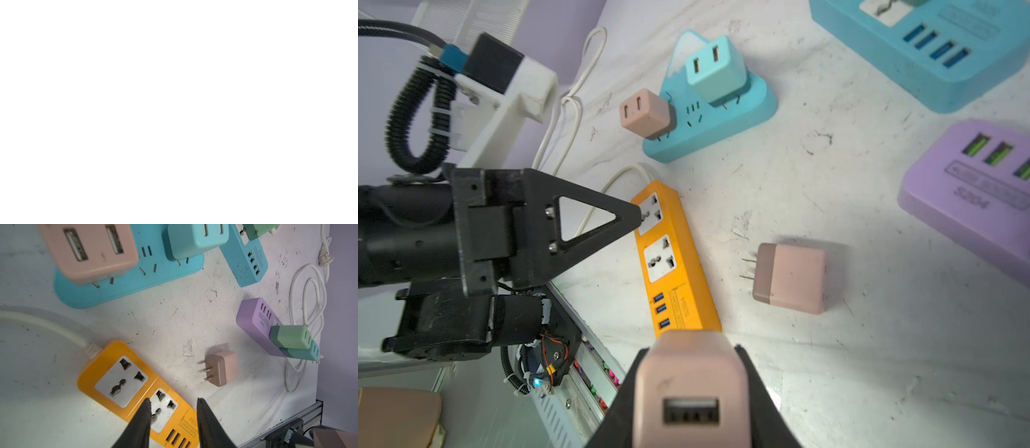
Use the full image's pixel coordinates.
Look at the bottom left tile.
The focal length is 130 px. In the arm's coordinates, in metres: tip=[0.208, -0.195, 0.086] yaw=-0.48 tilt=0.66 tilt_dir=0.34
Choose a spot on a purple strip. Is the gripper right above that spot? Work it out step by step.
Purple strip: pixel (255, 321)
Going straight down, the gripper lands at: (155, 386)
Error right in the picture ≈ 0.176 m
Error up in the picture ≈ 0.070 m
Picture right, in the arm's axes = (cos(yaw), sin(yaw)) = (cos(-0.48), sin(-0.48)) = (0.887, -0.462)
Picture up, in the arm's axes = (-sin(yaw), cos(yaw)) = (0.462, 0.887)
Move = error right × picture right + error up × picture up = 0.176 × (0.887, -0.462) + 0.070 × (0.462, 0.887) = (0.188, -0.019) m
Target = tip + move = (0.208, -0.195) + (0.188, -0.019) = (0.396, -0.214) m
Distance to move = √(0.188² + (-0.019)²) = 0.189 m
Lined up (within 0.02 m)? 0.189 ≥ 0.02, so no
